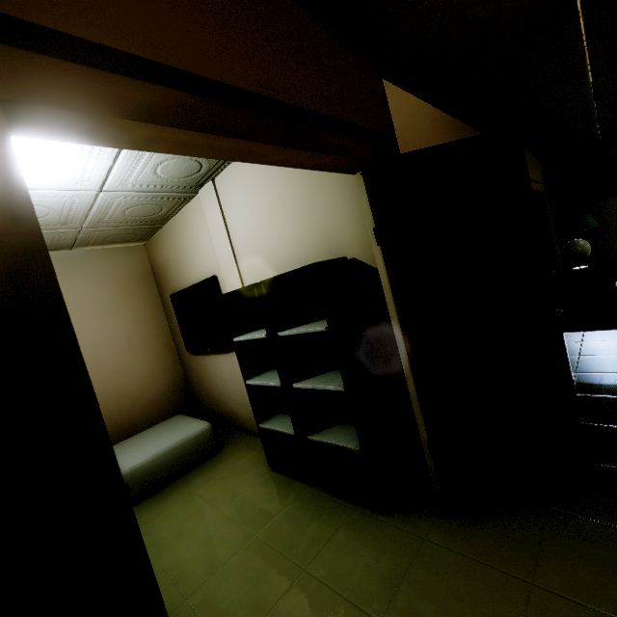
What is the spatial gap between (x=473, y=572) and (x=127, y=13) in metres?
2.55

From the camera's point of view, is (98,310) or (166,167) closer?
(166,167)

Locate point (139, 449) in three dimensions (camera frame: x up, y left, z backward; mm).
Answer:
(-1461, 1750, -3191)

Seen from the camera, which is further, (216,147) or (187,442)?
(187,442)

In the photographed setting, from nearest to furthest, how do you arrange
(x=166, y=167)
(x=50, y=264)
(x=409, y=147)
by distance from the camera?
(x=50, y=264)
(x=166, y=167)
(x=409, y=147)

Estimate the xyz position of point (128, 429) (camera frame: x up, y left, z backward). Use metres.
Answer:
(-1.63, 2.43, -4.17)

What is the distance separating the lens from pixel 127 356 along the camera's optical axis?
4.28 meters

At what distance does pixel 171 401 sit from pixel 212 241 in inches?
105

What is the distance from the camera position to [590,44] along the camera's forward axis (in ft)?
7.96

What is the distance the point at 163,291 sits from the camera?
4535mm

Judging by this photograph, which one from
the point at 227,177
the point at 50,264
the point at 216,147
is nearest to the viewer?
the point at 50,264

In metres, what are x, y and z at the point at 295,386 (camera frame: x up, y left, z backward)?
(-0.58, 0.10, -2.30)

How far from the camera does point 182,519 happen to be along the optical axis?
2.51 metres

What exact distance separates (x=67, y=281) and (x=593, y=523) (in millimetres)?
5305

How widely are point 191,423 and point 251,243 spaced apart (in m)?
2.21

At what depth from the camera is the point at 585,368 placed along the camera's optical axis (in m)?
3.16

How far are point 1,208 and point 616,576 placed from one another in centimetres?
249

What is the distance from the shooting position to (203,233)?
3377 mm

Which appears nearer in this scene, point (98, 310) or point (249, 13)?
point (249, 13)

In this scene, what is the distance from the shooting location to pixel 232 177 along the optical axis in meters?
2.81

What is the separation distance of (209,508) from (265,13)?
3182 millimetres

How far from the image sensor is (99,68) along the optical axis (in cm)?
81

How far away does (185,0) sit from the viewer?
97 cm
